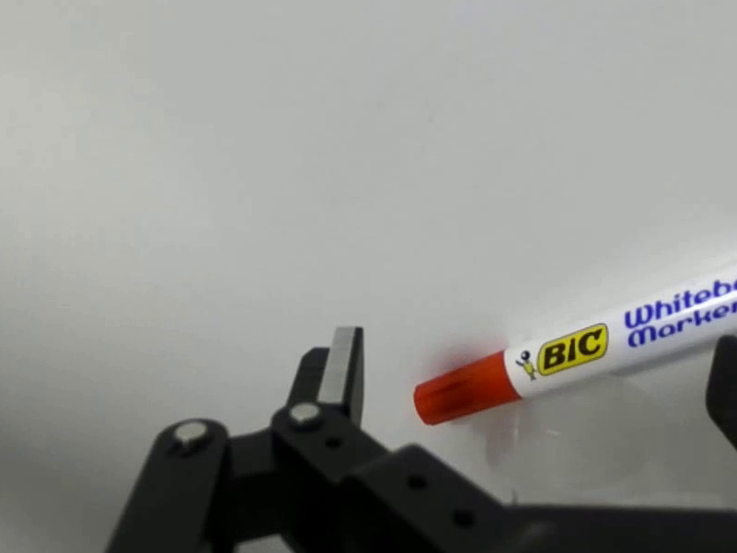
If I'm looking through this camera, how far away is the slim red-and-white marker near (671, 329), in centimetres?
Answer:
18.1 centimetres
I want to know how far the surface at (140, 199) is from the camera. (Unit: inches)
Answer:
7.9 inches
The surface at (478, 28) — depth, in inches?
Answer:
6.2 inches
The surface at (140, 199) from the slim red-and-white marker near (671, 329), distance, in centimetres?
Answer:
16.6 centimetres
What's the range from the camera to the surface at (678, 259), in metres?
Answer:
0.187 metres
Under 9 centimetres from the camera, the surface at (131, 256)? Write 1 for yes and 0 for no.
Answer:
0
